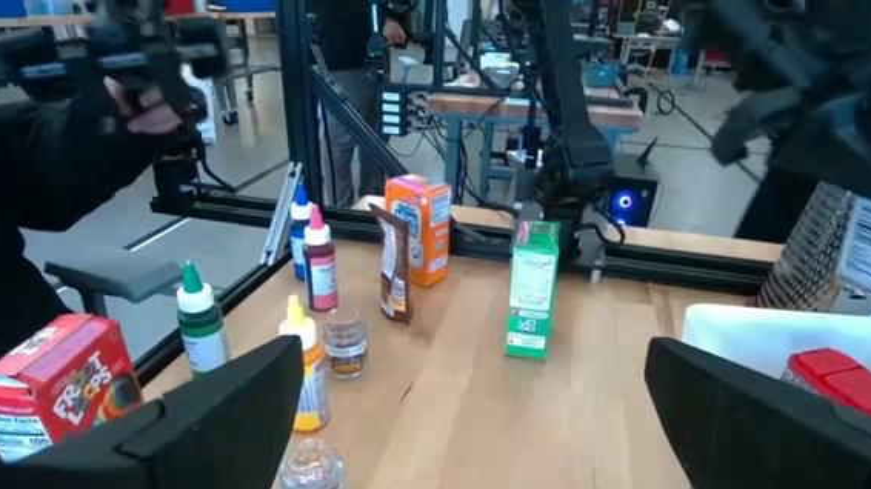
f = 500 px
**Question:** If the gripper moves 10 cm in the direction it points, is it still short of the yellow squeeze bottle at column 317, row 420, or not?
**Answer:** Yes

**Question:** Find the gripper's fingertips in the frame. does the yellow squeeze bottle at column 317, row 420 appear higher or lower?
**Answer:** Lower

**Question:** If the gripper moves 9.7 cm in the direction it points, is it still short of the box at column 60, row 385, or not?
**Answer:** Yes

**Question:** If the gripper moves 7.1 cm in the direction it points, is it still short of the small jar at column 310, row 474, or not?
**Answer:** Yes

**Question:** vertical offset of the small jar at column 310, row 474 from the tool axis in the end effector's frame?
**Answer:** 16.6 cm down

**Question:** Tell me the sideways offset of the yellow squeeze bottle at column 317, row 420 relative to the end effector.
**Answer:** 10.4 cm to the left

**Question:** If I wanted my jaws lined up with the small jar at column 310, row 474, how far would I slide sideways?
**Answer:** 8.6 cm to the left

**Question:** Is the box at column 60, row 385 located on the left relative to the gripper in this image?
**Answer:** Yes

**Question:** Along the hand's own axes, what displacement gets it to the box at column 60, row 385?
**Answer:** 22.6 cm to the left / 10.6 cm down / 14.9 cm forward

